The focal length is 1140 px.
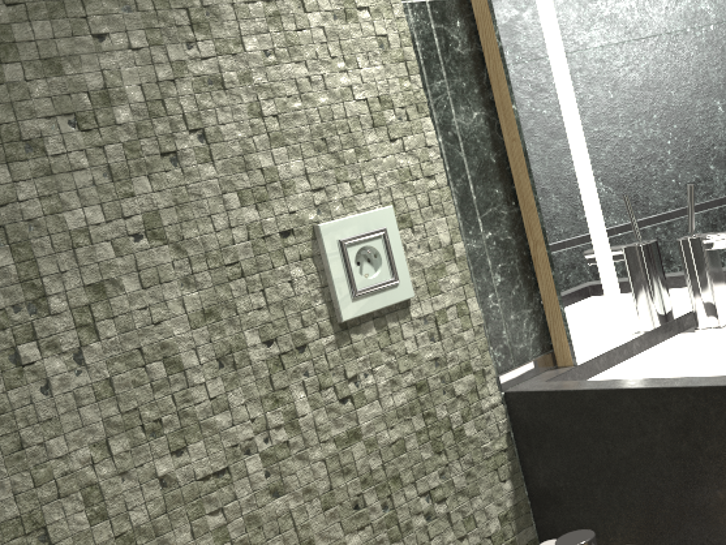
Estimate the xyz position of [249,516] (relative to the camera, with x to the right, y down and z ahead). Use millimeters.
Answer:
(-125, 283, 1423)

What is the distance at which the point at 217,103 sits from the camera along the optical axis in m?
1.44

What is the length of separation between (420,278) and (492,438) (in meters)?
0.26

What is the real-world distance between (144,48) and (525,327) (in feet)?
2.22

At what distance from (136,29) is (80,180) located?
19 centimetres

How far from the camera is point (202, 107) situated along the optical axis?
56.3 inches

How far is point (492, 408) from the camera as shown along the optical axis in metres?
1.66

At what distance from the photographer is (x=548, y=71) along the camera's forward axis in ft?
5.66

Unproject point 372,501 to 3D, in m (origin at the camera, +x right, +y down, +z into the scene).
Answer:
(0.02, 0.29, 1.53)

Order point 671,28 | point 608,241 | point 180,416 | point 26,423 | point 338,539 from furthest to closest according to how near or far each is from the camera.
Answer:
1. point 671,28
2. point 608,241
3. point 338,539
4. point 180,416
5. point 26,423

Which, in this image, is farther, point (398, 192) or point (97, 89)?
point (398, 192)

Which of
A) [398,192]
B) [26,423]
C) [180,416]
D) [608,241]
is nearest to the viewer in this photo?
[26,423]

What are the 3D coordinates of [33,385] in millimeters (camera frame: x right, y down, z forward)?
(-326, 113, 1297)

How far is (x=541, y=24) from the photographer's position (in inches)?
68.0

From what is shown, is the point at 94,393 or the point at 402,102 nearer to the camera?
the point at 94,393

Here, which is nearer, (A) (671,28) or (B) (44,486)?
(B) (44,486)

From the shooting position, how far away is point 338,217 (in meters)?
1.53

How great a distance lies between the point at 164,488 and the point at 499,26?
30.9 inches

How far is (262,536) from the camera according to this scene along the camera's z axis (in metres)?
1.43

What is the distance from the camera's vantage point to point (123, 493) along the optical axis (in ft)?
4.40

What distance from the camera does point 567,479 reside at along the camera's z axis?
1.62 metres

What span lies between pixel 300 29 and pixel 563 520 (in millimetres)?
775

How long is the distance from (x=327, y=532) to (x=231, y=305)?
0.31m
